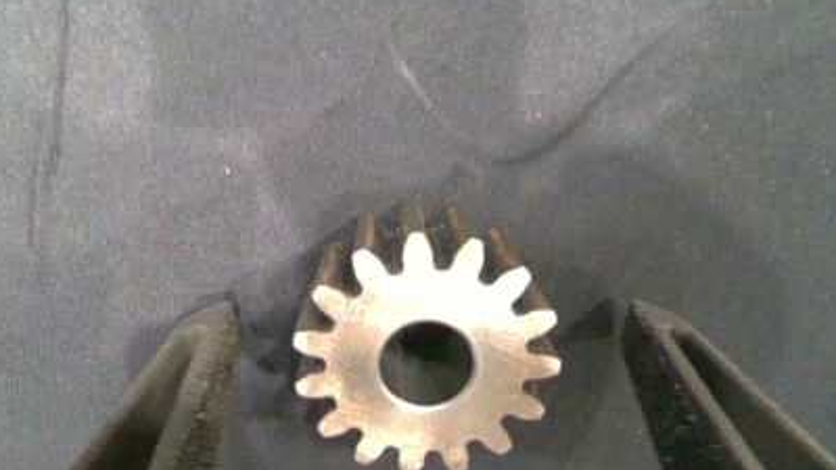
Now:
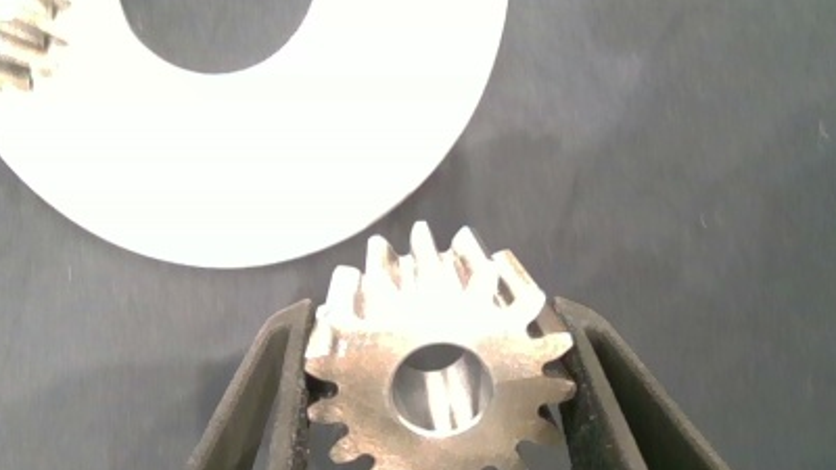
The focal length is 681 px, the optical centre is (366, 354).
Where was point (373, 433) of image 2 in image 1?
moved
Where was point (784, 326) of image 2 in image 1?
out of view
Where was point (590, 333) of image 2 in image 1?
on the gripper
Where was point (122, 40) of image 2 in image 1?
out of view
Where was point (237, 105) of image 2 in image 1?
out of view
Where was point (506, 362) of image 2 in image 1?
moved
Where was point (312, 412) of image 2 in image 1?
on the gripper
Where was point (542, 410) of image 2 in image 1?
on the gripper
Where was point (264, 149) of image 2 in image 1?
out of view
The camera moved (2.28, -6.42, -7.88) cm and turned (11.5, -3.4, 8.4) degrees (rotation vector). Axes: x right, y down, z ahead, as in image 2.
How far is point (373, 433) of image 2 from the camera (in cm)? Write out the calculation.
In image 1: it moved, so can't triangulate
Depth by eye ≈ 10.6 cm
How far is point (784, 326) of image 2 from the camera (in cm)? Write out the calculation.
In image 1: out of view, so can't triangulate
Depth by eye ≈ 17.9 cm
